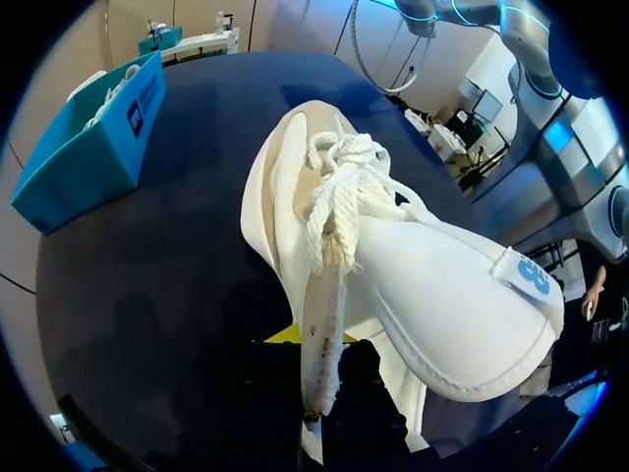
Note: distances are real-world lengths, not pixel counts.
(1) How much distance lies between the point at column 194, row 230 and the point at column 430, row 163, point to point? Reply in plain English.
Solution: Straight-line distance, the point at column 194, row 230 to the point at column 430, row 163: 48.5 cm.
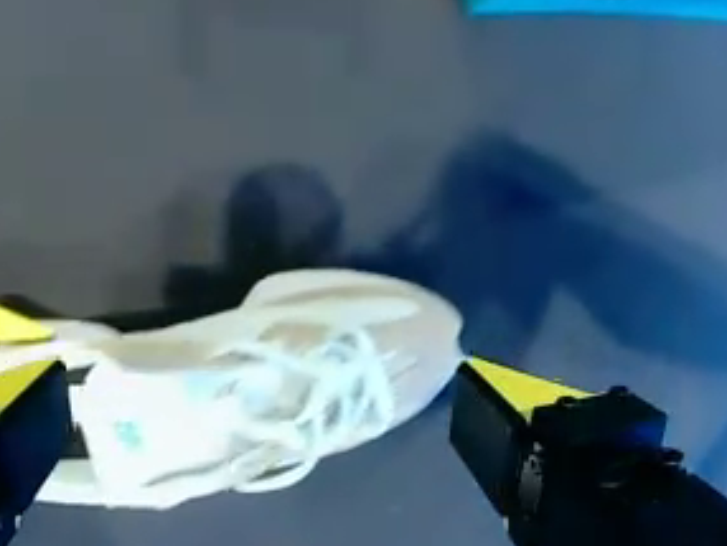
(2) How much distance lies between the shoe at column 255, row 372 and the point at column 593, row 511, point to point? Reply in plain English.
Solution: Straight-line distance, the shoe at column 255, row 372 to the point at column 593, row 511: 18.6 cm.
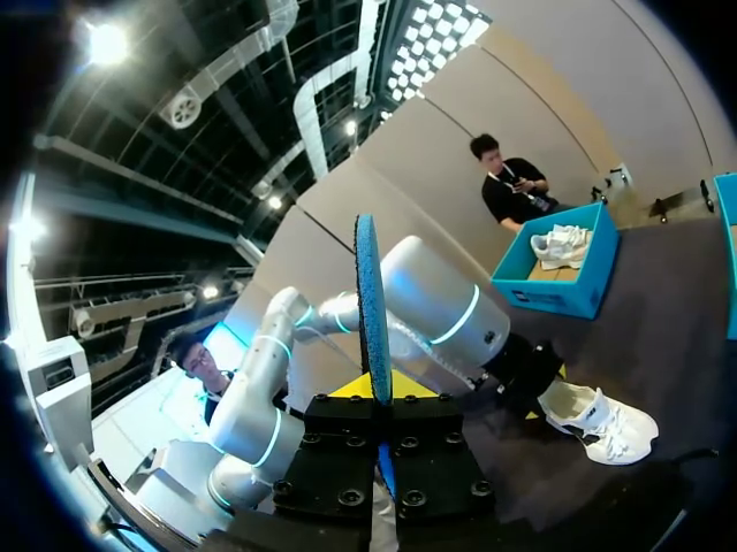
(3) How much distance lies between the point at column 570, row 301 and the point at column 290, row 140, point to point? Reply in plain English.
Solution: Straight-line distance, the point at column 570, row 301 to the point at column 290, row 140: 589.6 cm.
